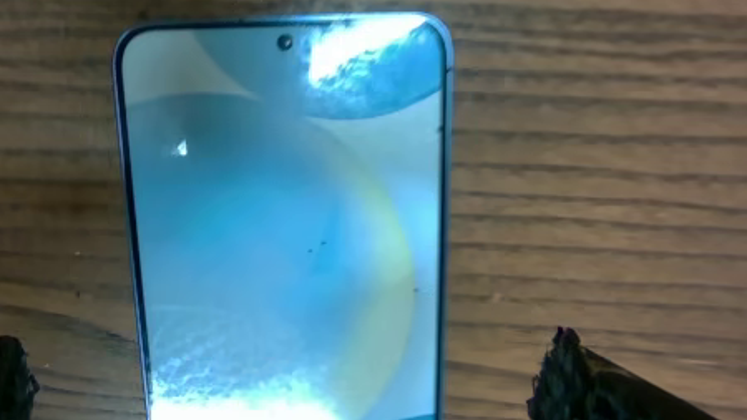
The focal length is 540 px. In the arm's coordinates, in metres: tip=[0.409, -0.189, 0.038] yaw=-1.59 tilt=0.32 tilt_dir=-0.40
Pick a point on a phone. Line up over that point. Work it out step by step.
Phone: pixel (283, 112)
Going straight down, the gripper lands at: (272, 297)
Gap right in the picture ≈ 0.002 m
Gap up in the picture ≈ 0.044 m
Picture right, in the arm's axes = (cos(yaw), sin(yaw)) = (cos(-1.59), sin(-1.59)) = (-0.019, -1.000)
Picture up, in the arm's axes = (-sin(yaw), cos(yaw)) = (1.000, -0.019)
Move = gap right * picture right + gap up * picture up = 0.002 * (-0.019, -1.000) + 0.044 * (1.000, -0.019) = (0.044, -0.003) m
New position = tip + move = (0.409, -0.189) + (0.044, -0.003) = (0.453, -0.192) m
Length of the move = sqrt(0.044^2 + (-0.003)^2) = 0.044 m
Already lined up (within 0.02 m)? 0.044 >= 0.02, so no
